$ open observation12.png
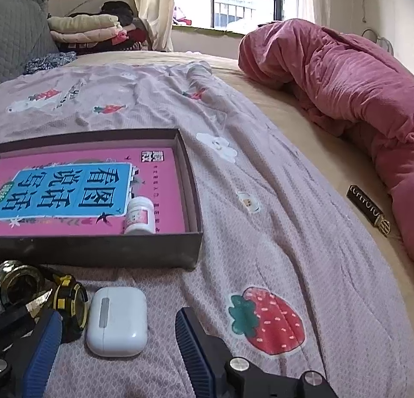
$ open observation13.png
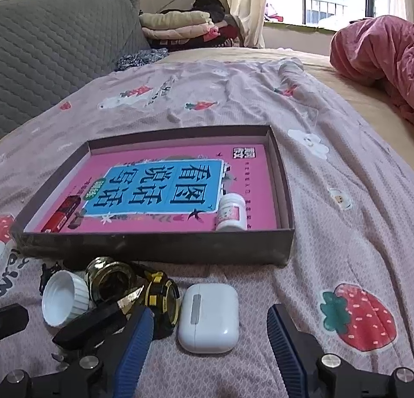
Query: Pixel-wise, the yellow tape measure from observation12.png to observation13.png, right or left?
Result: Right.
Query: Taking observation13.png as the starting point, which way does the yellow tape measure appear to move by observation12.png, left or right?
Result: Left.
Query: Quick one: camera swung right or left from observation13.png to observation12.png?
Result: Right.
